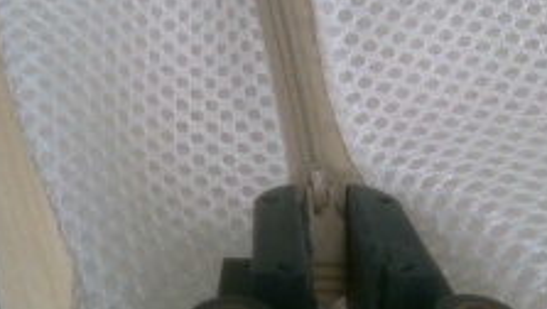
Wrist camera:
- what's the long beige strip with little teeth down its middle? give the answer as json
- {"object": "zipper"}
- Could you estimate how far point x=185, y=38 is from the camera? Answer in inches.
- 4.3 in
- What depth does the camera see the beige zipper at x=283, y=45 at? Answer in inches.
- 4.2 in
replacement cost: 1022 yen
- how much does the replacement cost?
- the replacement costs 1022 yen.
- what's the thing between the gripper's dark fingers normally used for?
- it's used to open and close a fabric item like a bag.
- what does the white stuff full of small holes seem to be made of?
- mesh fabric
